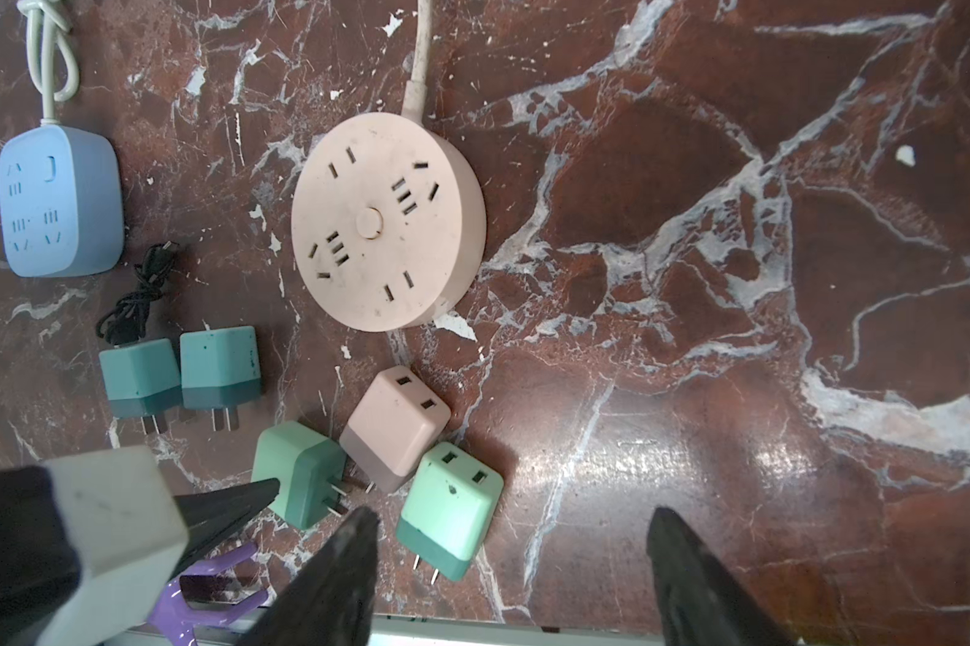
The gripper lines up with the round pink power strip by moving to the left.
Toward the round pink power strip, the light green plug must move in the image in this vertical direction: up.
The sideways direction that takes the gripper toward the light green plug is left.
